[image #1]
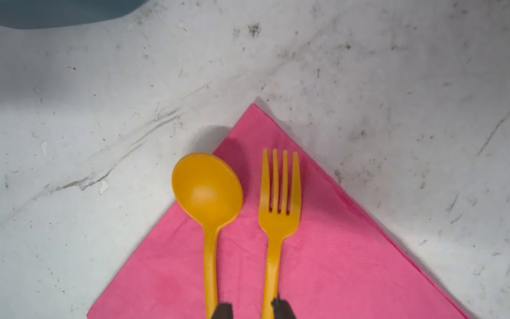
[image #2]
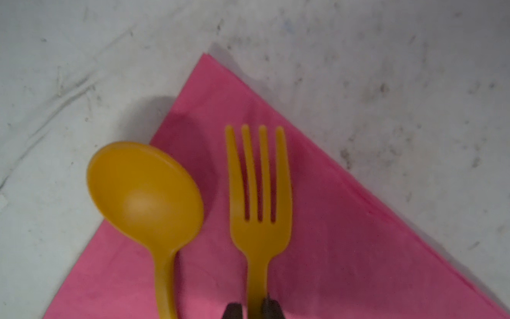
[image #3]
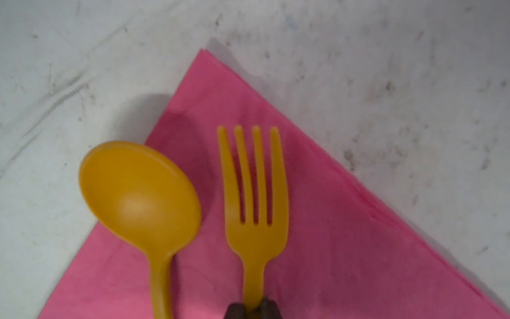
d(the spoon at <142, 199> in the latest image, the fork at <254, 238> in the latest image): 4.0 cm
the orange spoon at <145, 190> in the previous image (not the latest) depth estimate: 8.7 cm
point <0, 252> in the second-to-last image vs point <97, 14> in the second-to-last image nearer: Point <97, 14> in the second-to-last image
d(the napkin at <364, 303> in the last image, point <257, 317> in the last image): 3.8 cm
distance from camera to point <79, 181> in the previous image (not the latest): 10.7 cm
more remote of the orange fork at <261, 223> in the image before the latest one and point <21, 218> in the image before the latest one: Point <21, 218> in the image before the latest one
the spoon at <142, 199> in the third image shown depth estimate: 8.6 cm
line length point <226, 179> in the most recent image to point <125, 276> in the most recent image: 6.3 cm
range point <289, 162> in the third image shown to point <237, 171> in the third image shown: 1.8 cm
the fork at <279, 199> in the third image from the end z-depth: 14.1 cm
